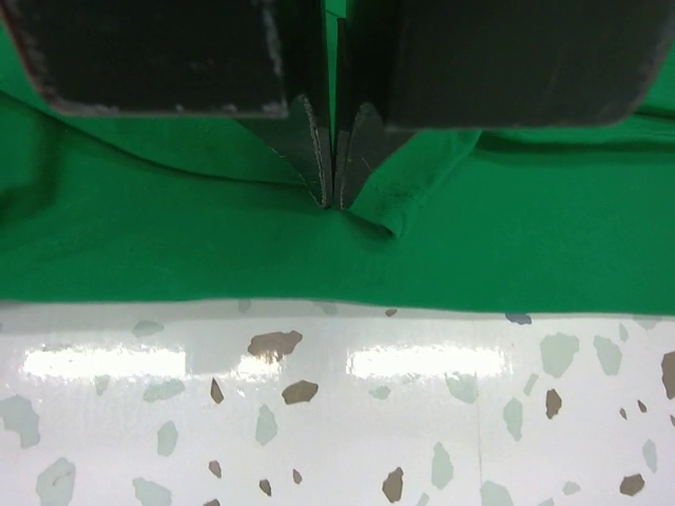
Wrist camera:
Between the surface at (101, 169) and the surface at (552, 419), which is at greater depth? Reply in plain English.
The farther one is the surface at (552, 419).
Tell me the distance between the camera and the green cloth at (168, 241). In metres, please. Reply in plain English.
0.147 m or so.
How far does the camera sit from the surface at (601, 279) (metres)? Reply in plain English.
Its depth is about 0.202 m.
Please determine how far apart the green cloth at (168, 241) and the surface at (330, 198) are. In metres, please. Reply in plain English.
Somewhere around 0.060 m.
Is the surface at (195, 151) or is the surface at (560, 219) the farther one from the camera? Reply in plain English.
The surface at (560, 219) is the farther one.
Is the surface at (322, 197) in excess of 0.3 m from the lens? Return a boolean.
false
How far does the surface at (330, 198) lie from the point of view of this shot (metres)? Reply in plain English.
It's about 0.136 m away.
